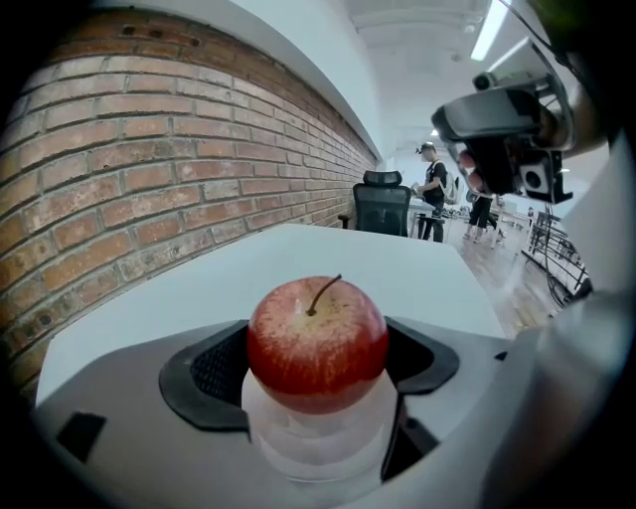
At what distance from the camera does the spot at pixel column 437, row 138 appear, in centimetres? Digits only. 227.8
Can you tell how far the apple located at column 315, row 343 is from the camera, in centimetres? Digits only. 6.6
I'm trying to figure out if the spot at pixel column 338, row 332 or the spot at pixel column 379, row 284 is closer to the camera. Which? spot at pixel column 338, row 332
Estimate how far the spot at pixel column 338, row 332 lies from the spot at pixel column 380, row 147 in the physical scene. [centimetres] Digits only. 260.6
